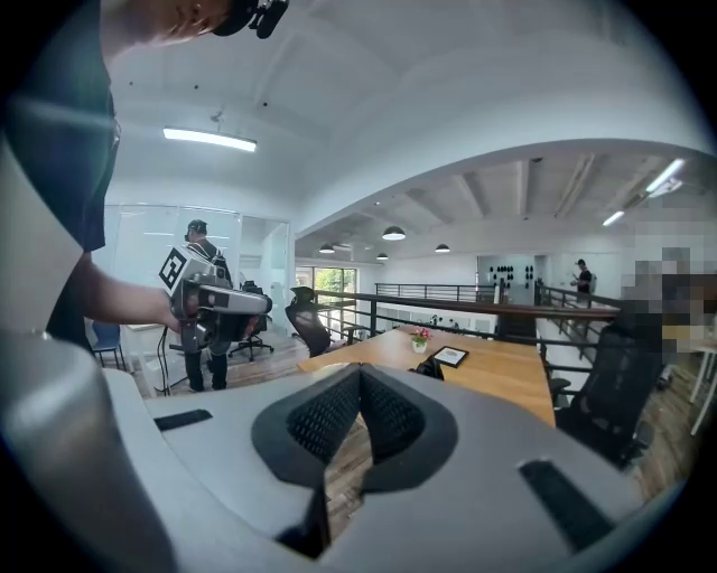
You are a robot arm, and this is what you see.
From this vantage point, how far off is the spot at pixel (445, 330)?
1.297m
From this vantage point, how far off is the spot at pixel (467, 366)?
0.678m
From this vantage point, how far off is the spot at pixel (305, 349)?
2.805m
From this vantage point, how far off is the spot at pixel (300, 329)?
1.392m
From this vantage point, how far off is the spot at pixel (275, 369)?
2.022m
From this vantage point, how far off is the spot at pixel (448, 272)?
6.620m
